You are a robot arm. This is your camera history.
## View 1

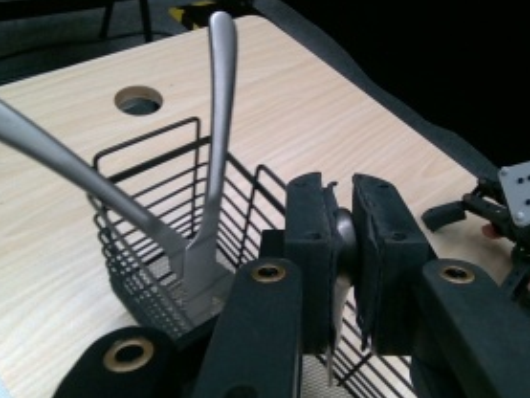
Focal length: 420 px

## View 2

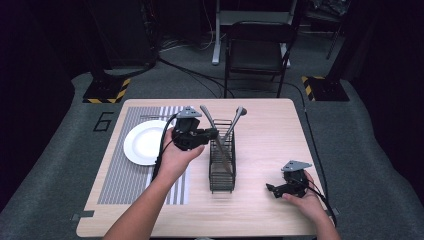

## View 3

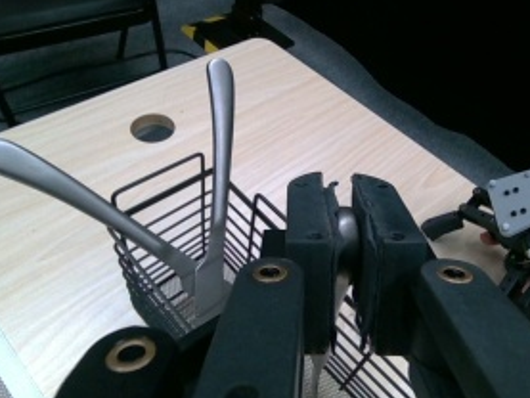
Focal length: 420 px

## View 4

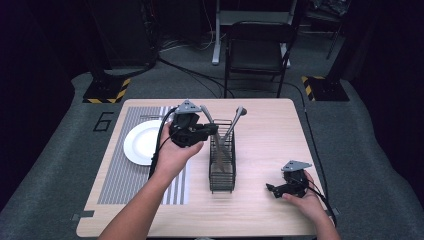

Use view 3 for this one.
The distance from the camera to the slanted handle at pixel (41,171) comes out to 22.5 cm.
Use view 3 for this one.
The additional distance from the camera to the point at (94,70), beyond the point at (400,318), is 145.6 cm.
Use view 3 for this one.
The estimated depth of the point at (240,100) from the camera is 53.8 cm.
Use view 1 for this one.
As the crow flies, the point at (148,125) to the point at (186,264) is 23.5 cm.
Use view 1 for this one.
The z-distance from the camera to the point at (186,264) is 24.4 cm.
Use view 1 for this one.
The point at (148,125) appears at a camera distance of 43.6 cm.
